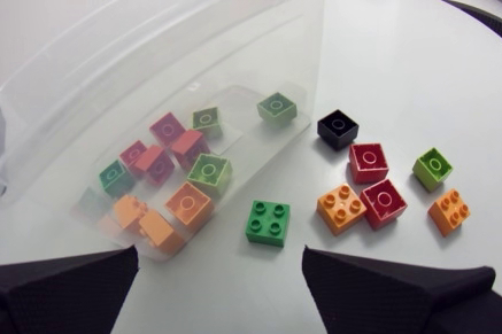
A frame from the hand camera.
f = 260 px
Prompt: What's the grasp width for the green duplo brick located at 267,225, in mm? Leave out the unit.
Response: 32

